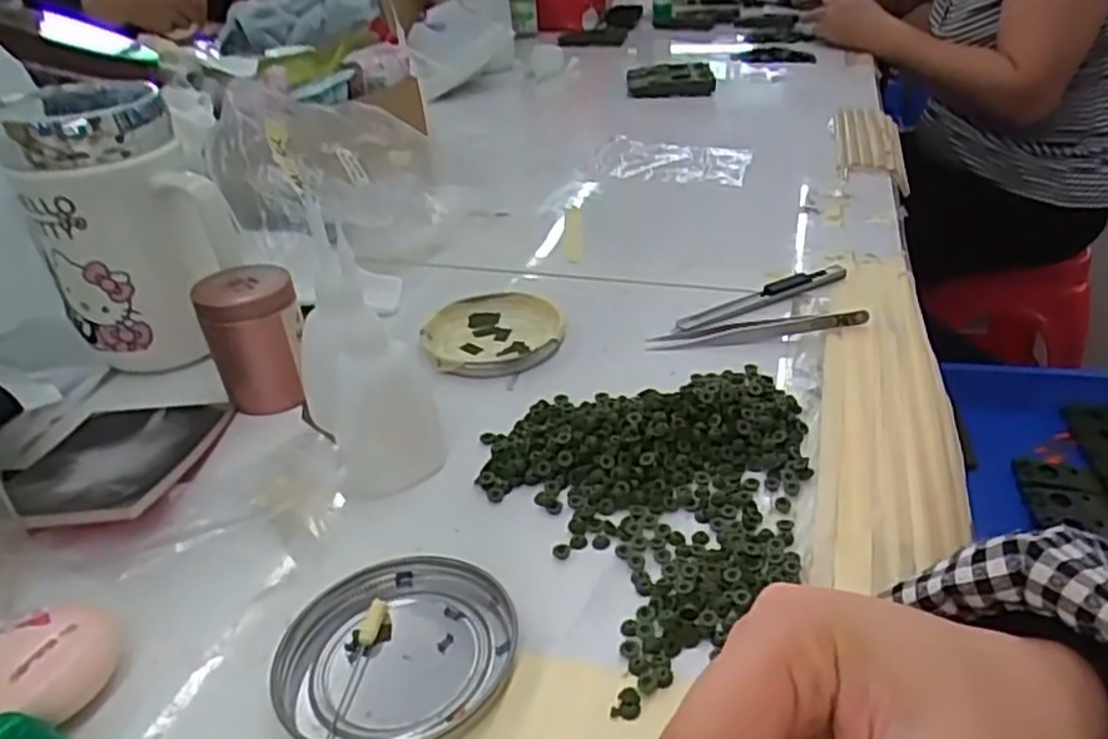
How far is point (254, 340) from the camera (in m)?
0.37
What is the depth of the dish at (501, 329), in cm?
45.6
